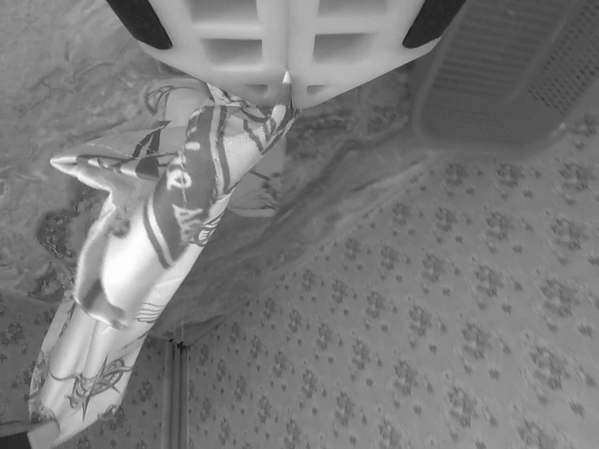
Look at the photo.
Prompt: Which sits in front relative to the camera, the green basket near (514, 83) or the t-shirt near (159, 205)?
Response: the t-shirt

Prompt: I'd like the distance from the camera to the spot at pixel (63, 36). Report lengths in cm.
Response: approximately 40.9 cm

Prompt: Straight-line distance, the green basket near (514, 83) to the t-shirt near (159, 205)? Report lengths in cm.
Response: approximately 63.8 cm

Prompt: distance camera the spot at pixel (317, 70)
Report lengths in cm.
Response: approximately 7.1 cm

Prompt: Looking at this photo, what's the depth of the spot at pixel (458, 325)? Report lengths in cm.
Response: approximately 52.2 cm

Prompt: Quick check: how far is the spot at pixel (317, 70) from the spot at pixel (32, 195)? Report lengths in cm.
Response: approximately 61.0 cm

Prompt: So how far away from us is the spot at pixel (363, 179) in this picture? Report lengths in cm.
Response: approximately 64.7 cm

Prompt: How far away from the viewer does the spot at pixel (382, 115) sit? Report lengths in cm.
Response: approximately 56.3 cm

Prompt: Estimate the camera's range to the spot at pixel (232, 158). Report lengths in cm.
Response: approximately 7.8 cm

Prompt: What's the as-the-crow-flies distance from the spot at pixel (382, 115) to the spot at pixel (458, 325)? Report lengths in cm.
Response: approximately 33.0 cm

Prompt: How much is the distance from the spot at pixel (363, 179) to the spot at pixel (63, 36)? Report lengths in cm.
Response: approximately 46.9 cm

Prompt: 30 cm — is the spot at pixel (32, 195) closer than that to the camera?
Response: no

